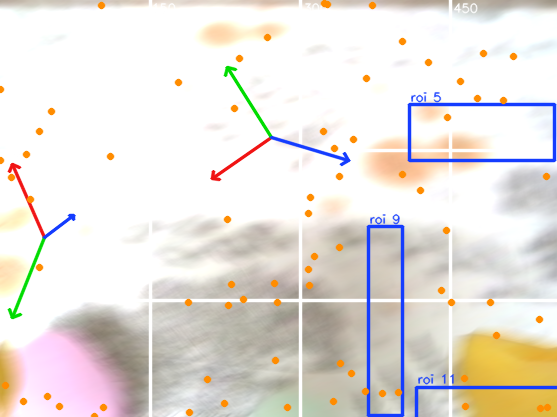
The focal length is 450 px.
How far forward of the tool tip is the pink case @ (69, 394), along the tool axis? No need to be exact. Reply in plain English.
The along-axis distance from the fingertips to the pink case @ (69, 394) works out to 63 millimetres.
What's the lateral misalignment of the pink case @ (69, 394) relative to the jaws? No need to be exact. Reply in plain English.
The lateral move that lines the hand up with the pink case @ (69, 394) is 68 millimetres to the left.
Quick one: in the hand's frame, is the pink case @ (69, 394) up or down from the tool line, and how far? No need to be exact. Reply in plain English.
Relative to where the jaws point in the wrist view, the pink case @ (69, 394) is 87 millimetres down.
